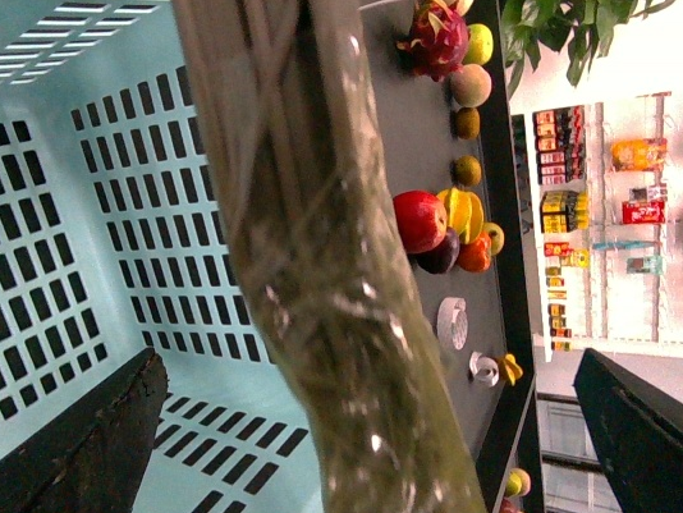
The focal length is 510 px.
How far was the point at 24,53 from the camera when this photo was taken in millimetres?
273

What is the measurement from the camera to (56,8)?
226 mm

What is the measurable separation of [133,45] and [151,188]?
0.087 m

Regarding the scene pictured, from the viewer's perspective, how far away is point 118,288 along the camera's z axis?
37.3 centimetres

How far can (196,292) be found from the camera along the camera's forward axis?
1.141 feet

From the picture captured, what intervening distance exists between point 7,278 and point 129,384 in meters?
0.283

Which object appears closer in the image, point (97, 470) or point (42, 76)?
point (97, 470)

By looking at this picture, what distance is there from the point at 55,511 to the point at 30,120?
12.87 inches

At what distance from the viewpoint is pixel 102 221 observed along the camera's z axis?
357 millimetres

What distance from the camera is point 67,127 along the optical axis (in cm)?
33.9

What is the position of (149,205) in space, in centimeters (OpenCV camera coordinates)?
(-12.9, -3.4, 33.6)

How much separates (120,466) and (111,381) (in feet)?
0.046

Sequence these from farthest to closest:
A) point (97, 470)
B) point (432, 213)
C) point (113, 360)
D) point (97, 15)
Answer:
point (432, 213) > point (113, 360) > point (97, 15) > point (97, 470)

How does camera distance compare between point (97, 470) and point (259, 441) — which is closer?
point (97, 470)

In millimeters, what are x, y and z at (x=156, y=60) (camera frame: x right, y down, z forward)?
(-110, -117, 300)

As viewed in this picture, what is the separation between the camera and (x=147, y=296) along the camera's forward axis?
366 mm

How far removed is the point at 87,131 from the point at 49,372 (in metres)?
0.165

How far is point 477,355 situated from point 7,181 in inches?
43.61

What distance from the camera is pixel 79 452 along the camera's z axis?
70 millimetres

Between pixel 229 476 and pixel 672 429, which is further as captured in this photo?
pixel 229 476

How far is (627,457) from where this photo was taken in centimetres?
8.8

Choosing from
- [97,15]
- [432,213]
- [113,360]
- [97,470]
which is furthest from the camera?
[432,213]

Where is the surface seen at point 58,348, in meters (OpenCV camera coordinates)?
(-0.194, 0.063, 0.336)
